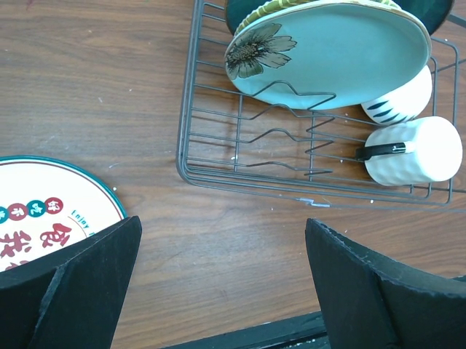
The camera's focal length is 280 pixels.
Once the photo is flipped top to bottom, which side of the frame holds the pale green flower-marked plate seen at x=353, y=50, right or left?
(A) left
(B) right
B
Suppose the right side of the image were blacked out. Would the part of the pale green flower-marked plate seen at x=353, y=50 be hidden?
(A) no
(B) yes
B
